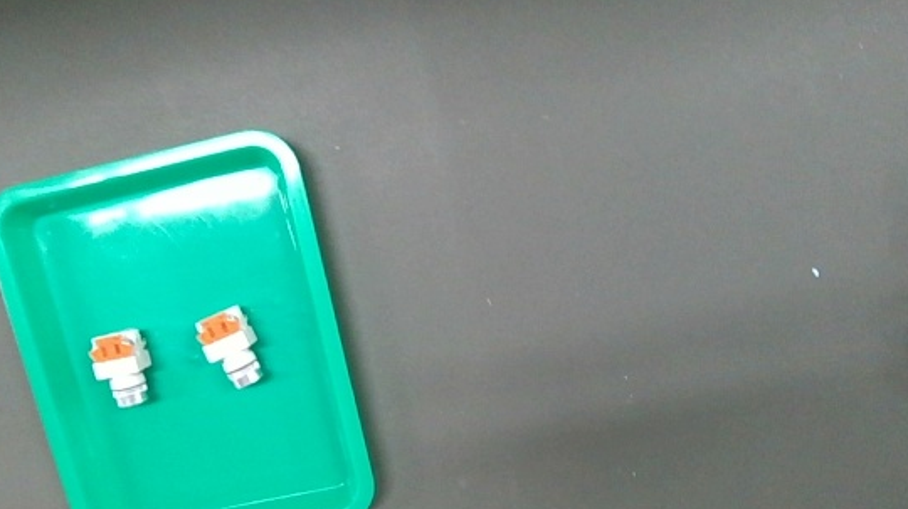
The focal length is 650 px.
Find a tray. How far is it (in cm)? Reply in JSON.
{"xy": [283, 432], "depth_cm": 56.7}
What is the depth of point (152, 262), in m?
0.547
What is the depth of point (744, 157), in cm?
51.1
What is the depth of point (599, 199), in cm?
52.2
